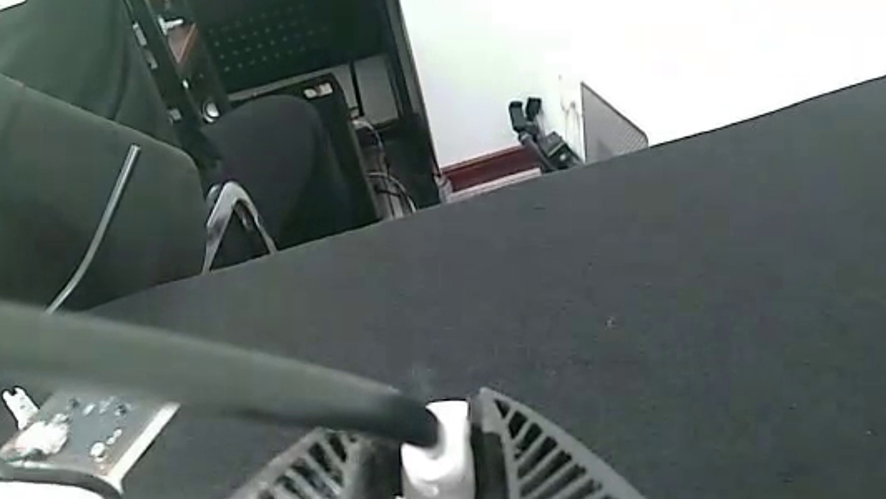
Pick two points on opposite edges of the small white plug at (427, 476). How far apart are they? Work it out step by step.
Real span ≈ 1.1 cm
Edge pixels: (401, 476), (474, 476)
Apparent span = 474 − 401 = 73 px
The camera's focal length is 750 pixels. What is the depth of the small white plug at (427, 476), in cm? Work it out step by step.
Distance = focal length × real span ÷ apparent span = 750 × 1.1 ÷ 73 = 11.3 cm
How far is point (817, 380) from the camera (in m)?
0.311
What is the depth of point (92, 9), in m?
0.673
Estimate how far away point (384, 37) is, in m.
1.654
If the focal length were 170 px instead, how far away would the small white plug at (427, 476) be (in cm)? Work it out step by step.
Distance = focal length × real span ÷ apparent span = 170 × 1.1 ÷ 73 = 2.6 cm
